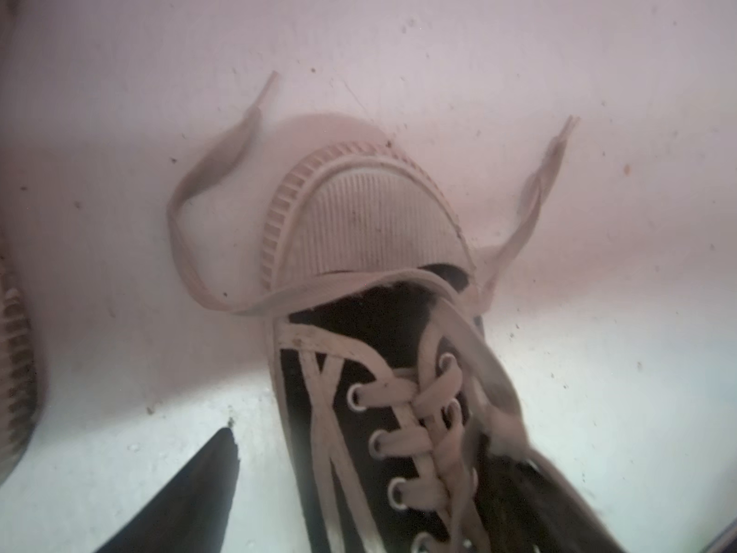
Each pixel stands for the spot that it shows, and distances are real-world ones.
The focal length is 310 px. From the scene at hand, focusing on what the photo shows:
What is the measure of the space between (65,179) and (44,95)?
2.6cm

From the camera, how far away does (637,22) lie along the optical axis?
0.221 m

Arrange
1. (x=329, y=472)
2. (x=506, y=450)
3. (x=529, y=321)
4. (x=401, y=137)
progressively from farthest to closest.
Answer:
(x=529, y=321)
(x=401, y=137)
(x=329, y=472)
(x=506, y=450)

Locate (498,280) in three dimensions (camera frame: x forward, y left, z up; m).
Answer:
(0.182, -0.074, -0.002)

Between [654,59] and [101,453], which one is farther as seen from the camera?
[654,59]

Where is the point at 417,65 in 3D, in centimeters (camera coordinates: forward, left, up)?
(15.3, -2.4, 9.8)

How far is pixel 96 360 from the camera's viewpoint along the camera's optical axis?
0.109 m

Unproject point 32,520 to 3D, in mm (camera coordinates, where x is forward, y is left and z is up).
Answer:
(104, 120, -81)

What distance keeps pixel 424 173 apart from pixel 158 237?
12.1 cm

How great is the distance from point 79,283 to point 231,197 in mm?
61

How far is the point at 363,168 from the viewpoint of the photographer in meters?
0.117

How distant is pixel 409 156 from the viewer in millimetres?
153

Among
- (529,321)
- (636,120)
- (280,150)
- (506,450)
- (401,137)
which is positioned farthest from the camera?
(636,120)

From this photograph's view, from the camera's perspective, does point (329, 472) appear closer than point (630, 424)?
Yes

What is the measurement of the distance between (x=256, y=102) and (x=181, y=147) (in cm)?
3.5

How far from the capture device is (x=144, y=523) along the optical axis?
0.192 feet

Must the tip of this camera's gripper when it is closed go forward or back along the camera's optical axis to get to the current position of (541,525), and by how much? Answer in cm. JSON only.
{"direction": "back", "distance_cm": 2.8}

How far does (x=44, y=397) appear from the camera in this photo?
4.07 inches

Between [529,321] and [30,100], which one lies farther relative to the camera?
[529,321]

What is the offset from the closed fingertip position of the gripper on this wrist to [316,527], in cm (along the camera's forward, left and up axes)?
(1.4, 1.3, -3.4)

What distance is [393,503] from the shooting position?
10.2 cm

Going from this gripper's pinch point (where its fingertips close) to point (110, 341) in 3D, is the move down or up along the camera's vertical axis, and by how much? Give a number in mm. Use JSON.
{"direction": "up", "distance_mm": 27}

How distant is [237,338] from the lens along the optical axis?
12.8 centimetres

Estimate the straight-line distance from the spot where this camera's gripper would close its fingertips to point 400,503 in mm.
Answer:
27

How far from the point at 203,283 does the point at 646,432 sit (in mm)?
324

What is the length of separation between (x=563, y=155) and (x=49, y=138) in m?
0.250

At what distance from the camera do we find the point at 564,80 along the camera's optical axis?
7.66 inches
